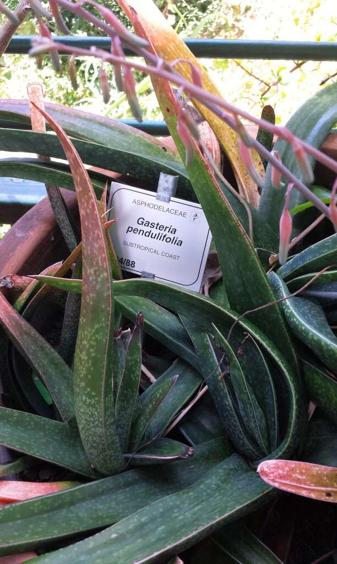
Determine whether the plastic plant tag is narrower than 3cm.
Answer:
no
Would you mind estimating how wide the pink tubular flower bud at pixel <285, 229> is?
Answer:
about 0.5cm
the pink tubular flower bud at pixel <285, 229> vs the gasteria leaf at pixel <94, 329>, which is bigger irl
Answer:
the gasteria leaf
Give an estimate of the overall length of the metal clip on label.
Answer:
about 7.3cm
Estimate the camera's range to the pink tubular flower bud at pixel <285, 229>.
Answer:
about 30.3cm
